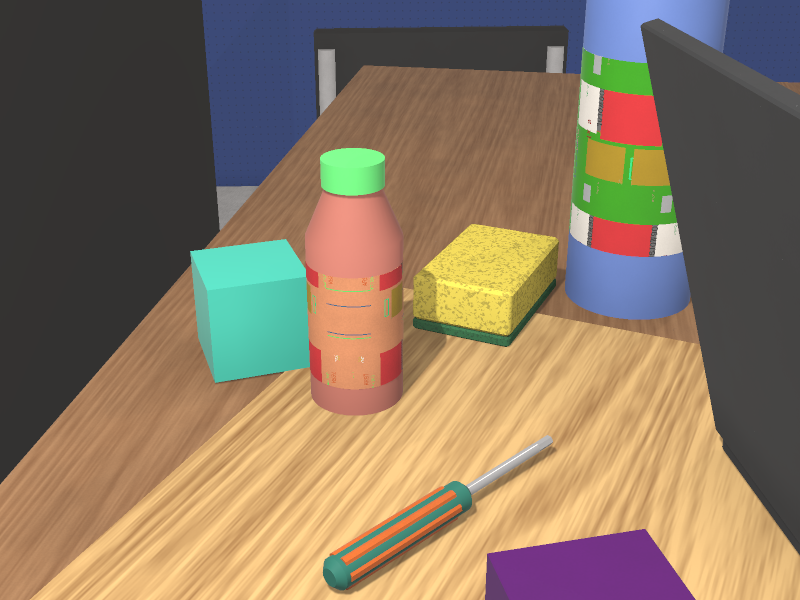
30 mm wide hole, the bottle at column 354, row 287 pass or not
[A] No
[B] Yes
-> A
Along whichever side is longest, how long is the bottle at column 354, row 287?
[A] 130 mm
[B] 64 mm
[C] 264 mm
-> A
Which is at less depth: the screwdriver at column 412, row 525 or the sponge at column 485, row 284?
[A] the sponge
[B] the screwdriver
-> B
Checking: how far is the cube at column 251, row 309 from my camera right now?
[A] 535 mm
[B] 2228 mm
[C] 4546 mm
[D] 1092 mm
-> A
